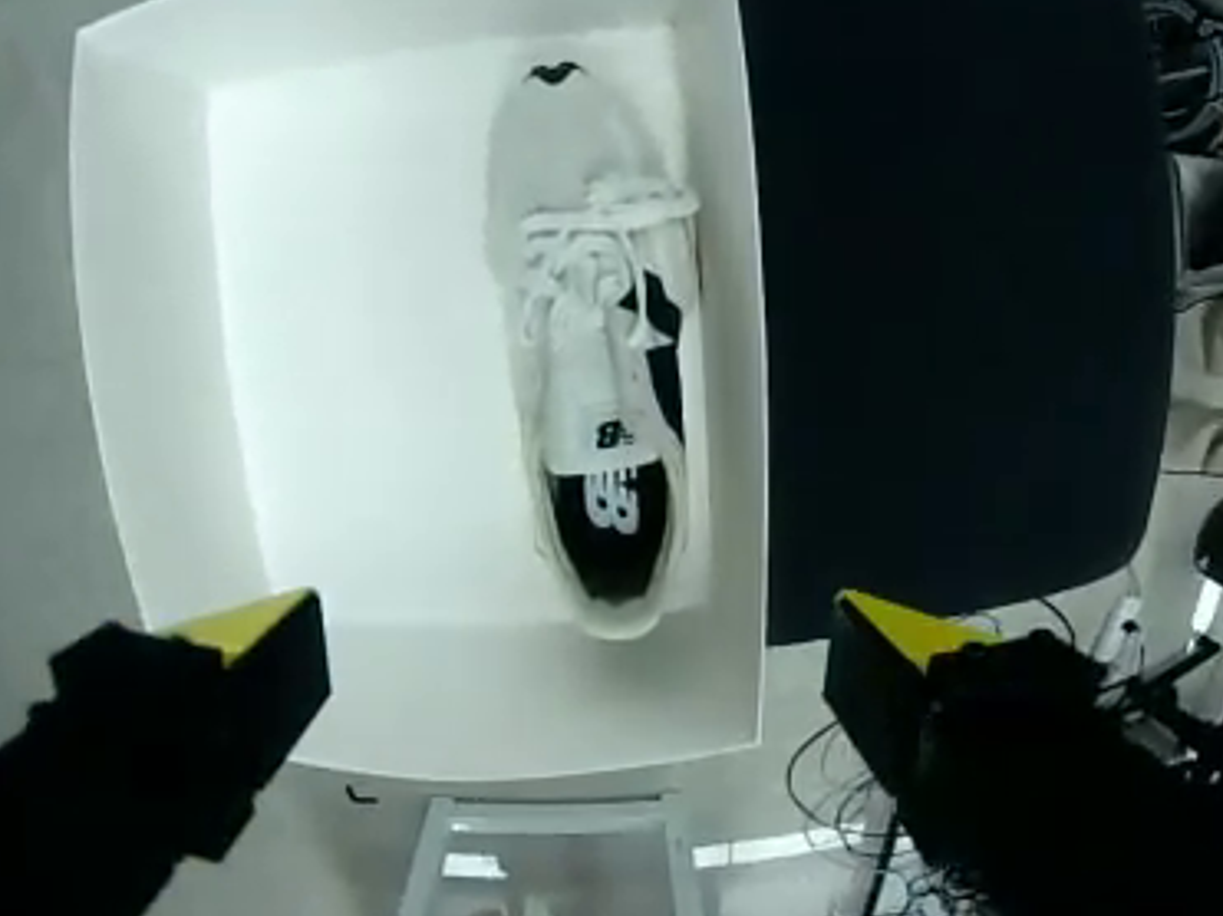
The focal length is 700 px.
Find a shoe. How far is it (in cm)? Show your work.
Location: (588, 209)
Edges: (512, 350), (677, 350)
Apparent span = 677 - 512 = 165 px
Actual span ≈ 8.2 cm
Depth = focal length · actual span / apparent span = 700 · 8.2 / 165 = 34.8 cm
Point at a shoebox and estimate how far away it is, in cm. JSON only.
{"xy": [295, 334], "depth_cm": 40.4}
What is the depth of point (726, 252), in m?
0.316
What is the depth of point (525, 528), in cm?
41.8
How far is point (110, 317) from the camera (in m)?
0.290
